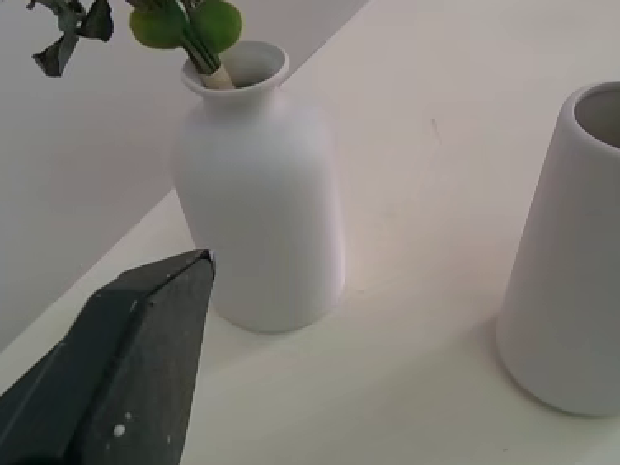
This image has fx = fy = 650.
Q1. How far is the spot at [216, 450] to the spot at [206, 205] (centimetres)? Format: JSON
A1. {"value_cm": 11.4}

Q2. So how far is the spot at [226, 375] from the spot at [605, 226] (centimetres)? Format: JSON
A2. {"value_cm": 19.9}

Q3. which one is more distant the spot at [605, 226] or the spot at [226, 375]
Format: JSON
A3. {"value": "spot at [226, 375]"}

Q4. distance from the spot at [403, 7] to the spot at [533, 431] (centimetres)? Format: JSON
A4. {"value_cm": 46.3}

Q5. What's the range from the camera to the spot at [206, 205] (centimetres)? Format: JSON
A5. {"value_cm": 29.2}

Q6. Camera distance of the spot at [294, 462] (centimetres)? Format: JSON
A6. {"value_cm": 29.4}

Q7. Estimate the distance between the camera and the spot at [216, 450]. Answer in centimetres. Format: JSON
A7. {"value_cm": 30.5}

